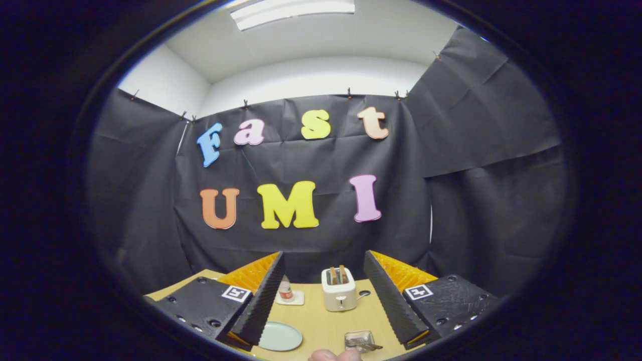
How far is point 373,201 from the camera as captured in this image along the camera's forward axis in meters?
0.884

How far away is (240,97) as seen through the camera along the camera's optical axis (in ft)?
3.937

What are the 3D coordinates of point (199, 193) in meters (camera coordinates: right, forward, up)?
(-0.917, 0.905, -0.083)

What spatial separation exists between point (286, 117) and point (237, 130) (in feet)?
1.326

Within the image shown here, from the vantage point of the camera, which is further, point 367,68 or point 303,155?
point 367,68

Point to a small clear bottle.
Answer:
[286, 290]

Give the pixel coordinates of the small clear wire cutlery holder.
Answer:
(359, 340)

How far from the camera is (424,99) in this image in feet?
2.521

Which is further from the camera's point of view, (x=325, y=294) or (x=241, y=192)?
(x=241, y=192)

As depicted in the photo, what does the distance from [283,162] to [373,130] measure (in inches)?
25.78

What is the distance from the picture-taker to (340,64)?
1280mm

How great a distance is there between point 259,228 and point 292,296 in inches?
19.71

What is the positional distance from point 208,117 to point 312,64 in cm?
127.3

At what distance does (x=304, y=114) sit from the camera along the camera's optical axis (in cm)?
108.7

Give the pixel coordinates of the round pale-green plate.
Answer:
(280, 336)

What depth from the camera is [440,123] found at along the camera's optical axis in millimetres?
670

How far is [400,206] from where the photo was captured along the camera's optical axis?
861 mm

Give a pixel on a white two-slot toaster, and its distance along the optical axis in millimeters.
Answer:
(339, 291), 437 millimeters

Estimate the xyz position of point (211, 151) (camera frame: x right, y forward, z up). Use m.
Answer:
(-0.884, 0.996, 0.285)

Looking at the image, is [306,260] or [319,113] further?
[319,113]

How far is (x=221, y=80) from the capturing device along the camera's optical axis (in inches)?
53.04

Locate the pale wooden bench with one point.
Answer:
(326, 323)
